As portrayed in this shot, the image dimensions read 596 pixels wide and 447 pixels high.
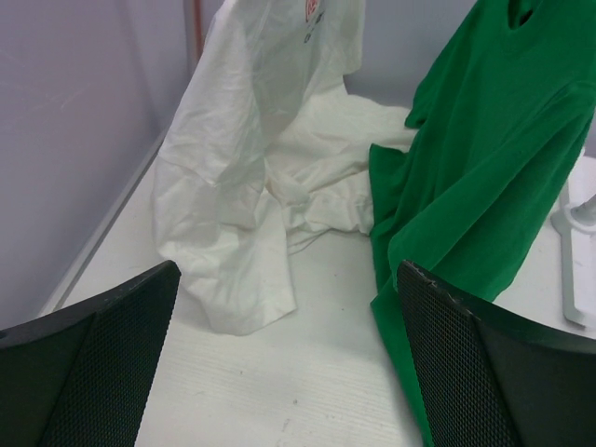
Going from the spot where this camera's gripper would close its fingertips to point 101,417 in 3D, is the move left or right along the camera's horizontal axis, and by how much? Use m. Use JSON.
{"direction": "left", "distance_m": 0.045}

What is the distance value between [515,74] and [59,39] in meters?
0.427

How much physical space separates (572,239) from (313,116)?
436 mm

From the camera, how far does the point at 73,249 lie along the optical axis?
44.4 centimetres

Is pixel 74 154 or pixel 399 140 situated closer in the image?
pixel 74 154

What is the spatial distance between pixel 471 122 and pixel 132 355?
41.4cm

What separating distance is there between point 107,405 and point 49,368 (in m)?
0.030

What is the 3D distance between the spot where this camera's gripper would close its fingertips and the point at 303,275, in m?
0.301

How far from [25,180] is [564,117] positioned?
44.6 cm

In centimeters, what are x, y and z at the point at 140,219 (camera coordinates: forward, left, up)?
(47.2, 21.4, 0.9)

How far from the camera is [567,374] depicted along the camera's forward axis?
5.6 centimetres

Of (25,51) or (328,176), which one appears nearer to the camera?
(25,51)

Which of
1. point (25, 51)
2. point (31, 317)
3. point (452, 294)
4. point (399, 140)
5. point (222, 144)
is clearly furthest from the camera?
point (399, 140)

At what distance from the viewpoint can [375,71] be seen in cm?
67.3

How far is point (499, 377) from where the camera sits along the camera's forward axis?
74mm

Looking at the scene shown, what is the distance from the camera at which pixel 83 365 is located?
0.086 meters

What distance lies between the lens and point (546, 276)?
1.633 ft

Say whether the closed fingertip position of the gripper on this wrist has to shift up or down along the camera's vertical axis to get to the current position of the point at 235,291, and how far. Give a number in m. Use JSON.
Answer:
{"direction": "down", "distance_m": 0.044}

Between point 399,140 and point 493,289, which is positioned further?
point 399,140

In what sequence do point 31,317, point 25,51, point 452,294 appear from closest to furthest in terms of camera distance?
point 452,294 < point 25,51 < point 31,317

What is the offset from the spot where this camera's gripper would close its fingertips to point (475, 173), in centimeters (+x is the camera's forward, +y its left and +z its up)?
(8.9, -12.1, 5.9)

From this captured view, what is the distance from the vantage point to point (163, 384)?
1.171 feet

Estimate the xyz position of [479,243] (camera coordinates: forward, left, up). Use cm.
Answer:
(25.8, -12.5, -1.2)

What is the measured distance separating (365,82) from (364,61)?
0.133 feet

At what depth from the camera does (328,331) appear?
1.346ft

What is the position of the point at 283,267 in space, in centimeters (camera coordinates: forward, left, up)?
(42.4, 2.4, -4.8)

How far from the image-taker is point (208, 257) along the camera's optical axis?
1.157ft
